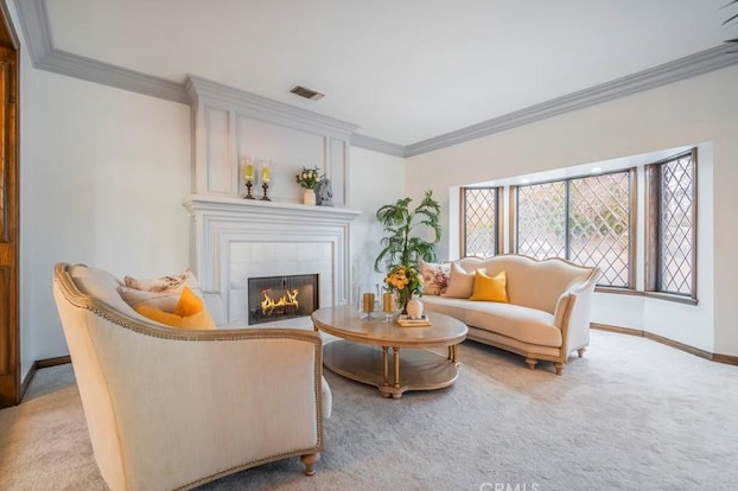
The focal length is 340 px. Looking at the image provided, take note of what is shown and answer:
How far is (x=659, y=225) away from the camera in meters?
3.80

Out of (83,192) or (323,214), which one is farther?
(323,214)

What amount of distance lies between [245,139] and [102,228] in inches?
63.0

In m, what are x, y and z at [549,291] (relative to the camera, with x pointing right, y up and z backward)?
(1.85, -0.47, -3.40)

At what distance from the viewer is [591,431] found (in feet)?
6.15

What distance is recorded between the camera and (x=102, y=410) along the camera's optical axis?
118 cm

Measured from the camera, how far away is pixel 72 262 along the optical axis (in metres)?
2.92

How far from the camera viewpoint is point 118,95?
3151 mm

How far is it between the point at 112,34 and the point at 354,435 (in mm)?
3383

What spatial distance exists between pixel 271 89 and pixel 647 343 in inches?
188

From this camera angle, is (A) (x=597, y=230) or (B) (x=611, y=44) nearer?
(B) (x=611, y=44)

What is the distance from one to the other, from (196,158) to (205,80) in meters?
0.76

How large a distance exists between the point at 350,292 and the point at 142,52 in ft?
10.8

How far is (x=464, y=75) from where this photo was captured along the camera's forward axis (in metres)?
3.20

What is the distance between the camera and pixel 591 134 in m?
3.59

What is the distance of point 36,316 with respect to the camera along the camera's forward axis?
2.78 m

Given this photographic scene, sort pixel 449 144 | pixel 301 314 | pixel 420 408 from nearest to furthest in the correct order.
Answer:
pixel 420 408
pixel 301 314
pixel 449 144

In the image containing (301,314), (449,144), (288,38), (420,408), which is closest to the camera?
(420,408)

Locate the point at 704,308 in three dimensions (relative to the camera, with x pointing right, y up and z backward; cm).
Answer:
(310, -59, -307)

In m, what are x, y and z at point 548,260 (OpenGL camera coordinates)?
(1.95, -0.16, -3.62)

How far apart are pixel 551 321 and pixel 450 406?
131 cm

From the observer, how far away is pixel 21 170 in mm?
2320

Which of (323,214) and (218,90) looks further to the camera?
(323,214)
